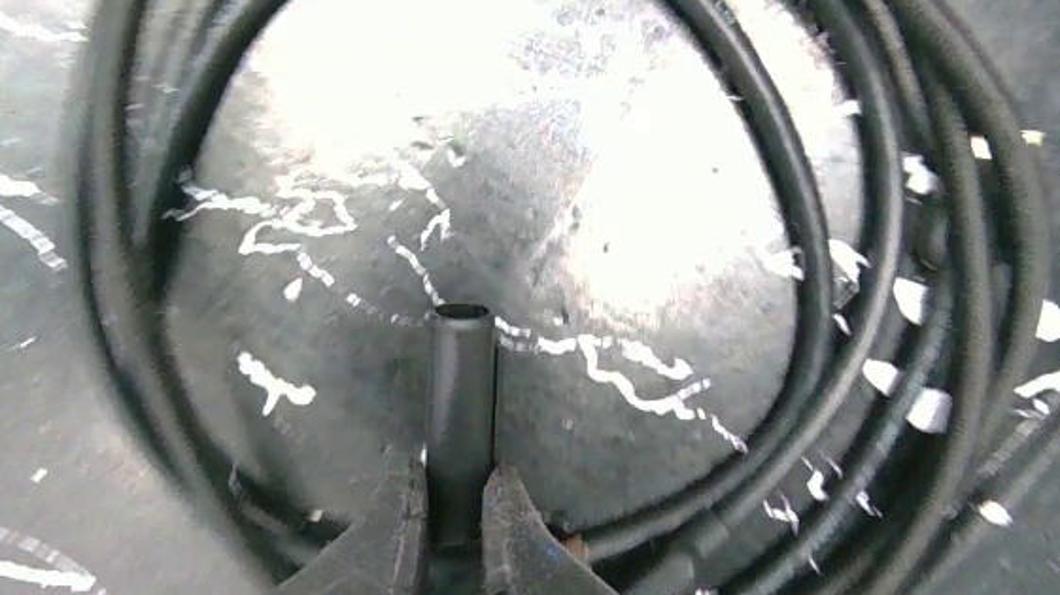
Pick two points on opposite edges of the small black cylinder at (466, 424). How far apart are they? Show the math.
Real size ≈ 1.1 cm
Edges: (428, 424), (494, 425)
Apparent size = √((494 − 428)² + (425 − 424)²) = 66 px
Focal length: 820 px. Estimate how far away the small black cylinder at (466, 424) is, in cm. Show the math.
Distance = focal length × real size / apparent size = 820 × 1.1 / 66 = 13.7 cm
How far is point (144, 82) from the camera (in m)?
0.14
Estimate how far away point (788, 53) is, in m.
0.14
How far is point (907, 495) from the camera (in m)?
0.17
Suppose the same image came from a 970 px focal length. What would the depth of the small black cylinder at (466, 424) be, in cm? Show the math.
Distance = focal length × real size / apparent size = 970 × 1.1 / 66 = 16.2 cm
